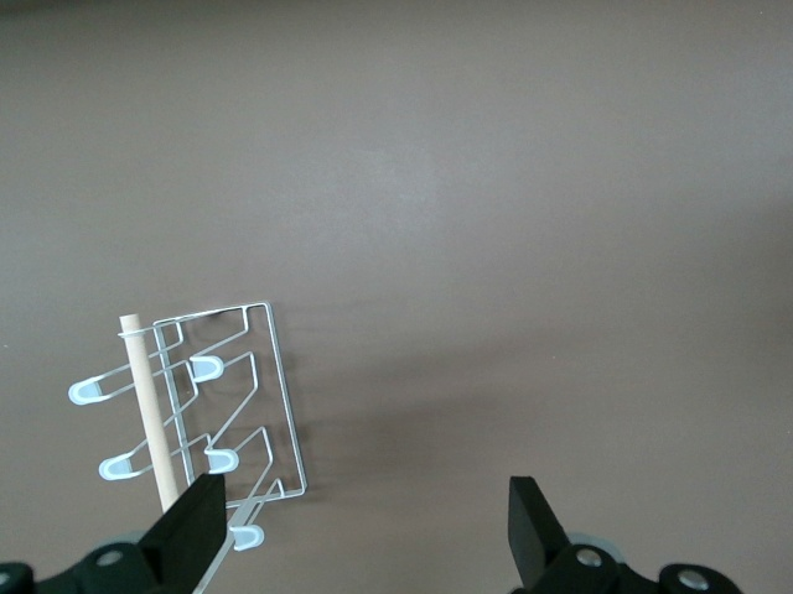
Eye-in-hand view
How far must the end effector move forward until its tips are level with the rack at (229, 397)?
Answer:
about 37 centimeters
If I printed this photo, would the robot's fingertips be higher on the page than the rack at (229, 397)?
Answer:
no
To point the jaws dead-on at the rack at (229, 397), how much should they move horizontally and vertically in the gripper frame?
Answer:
left 18 centimeters, down 8 centimeters
